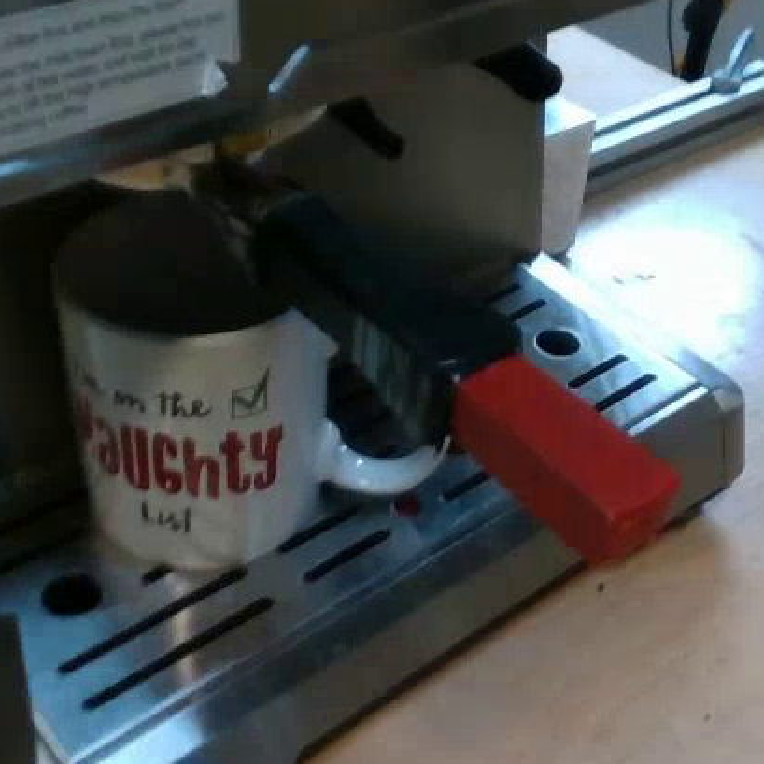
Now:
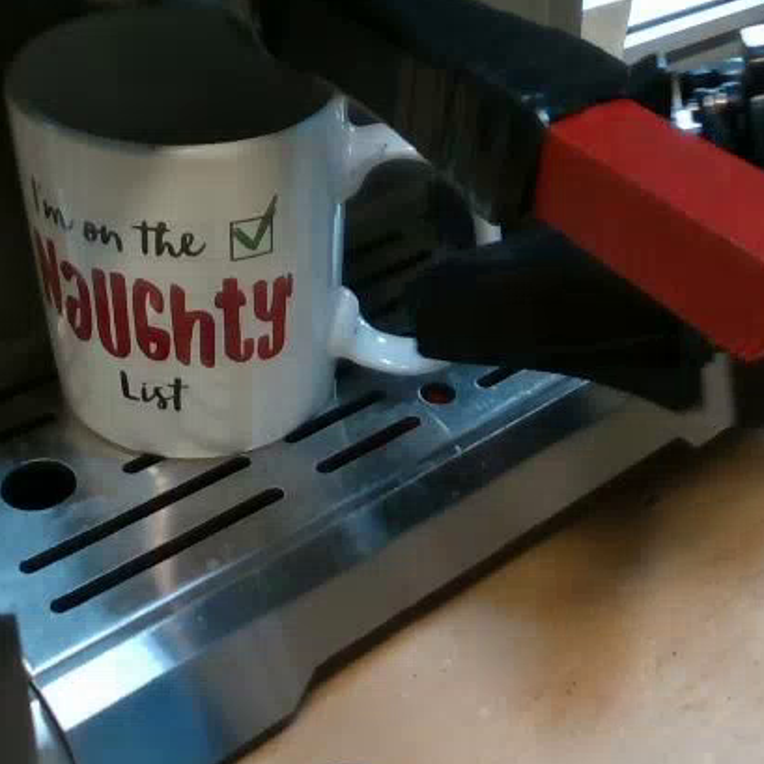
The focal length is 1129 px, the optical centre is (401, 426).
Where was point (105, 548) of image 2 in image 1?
[127, 651]
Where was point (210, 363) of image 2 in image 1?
[214, 494]
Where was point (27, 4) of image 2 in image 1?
[68, 204]
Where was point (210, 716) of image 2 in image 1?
out of view
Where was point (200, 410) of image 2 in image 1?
[206, 529]
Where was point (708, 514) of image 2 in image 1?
[648, 603]
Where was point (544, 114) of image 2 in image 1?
[456, 376]
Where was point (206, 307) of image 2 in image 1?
[212, 453]
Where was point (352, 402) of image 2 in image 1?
[335, 515]
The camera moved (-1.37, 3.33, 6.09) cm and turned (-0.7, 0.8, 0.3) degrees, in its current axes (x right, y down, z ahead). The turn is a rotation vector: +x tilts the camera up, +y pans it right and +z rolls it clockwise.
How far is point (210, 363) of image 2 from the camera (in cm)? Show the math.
In image 1: (214, 494)
Lens distortion: small
Corrected for the turn = (214, 494) rotated by (0.7, -0.8, -0.3) degrees = (198, 481)
Disparity in y = 481 - 363 = 118 px
Pixels from centre = 481 - 426 = 55 px
Depth = (focal length * move down - pixels from centre * move ahead) / disparity = (1129 * 3.33 - 55 * 6.09) / 118 = (3759.57 - 334.95) / 118 = 3424.62 / 118 = 29.0 cm
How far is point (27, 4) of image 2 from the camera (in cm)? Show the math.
In image 1: (68, 204)
Lens distortion: small
Corrected for the turn = (68, 204) rotated by (0.7, -0.8, -0.3) degrees = (49, 190)
Disparity in y = 190 - 4 = 186 px
Pixels from centre = 190 - 426 = -236 px
Depth = (focal length * move down - pixels from centre * move ahead) / disparity = (1129 * 3.33 - (-236) * 6.09) / 186 = (3759.57 - (-1437.24)) / 186 = 5196.81 / 186 = 27.9 cm
